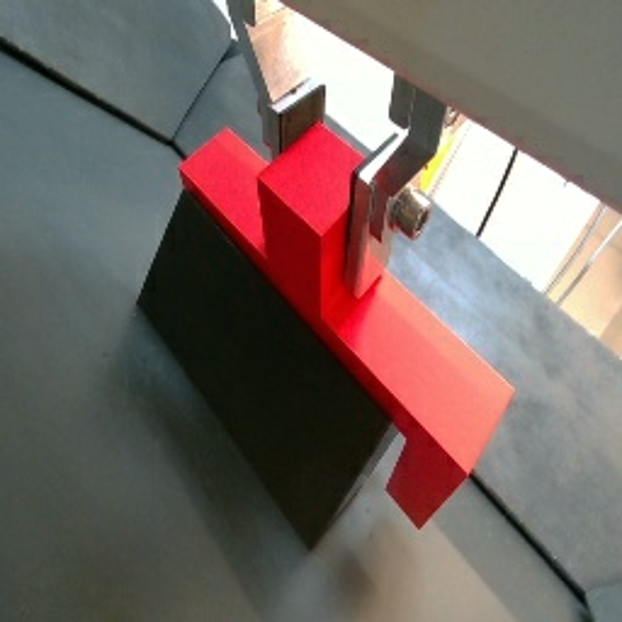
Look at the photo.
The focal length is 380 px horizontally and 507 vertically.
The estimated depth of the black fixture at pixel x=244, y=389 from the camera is 15.6 cm.
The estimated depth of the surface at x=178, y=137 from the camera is 50.1 cm.
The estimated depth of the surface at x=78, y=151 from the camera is 27.6 cm.
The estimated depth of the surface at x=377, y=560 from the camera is 16.5 cm.
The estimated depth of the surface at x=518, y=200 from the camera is 143.6 cm.
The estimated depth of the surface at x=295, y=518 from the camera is 14.5 cm.
